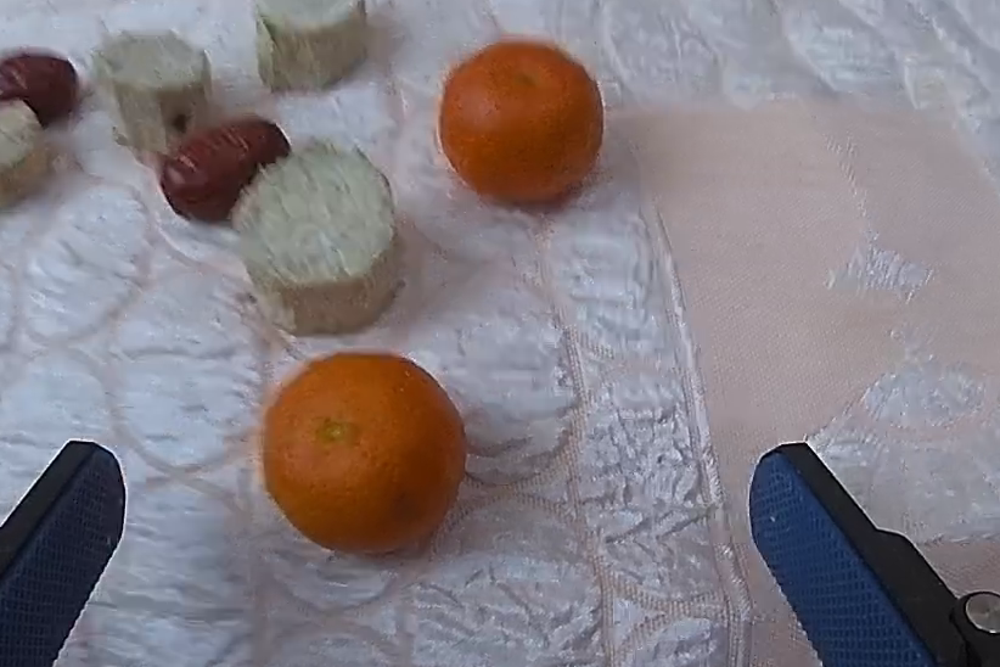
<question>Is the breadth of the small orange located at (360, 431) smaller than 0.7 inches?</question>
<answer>no</answer>
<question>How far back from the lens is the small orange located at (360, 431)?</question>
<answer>Roughly 10.4 centimetres.</answer>
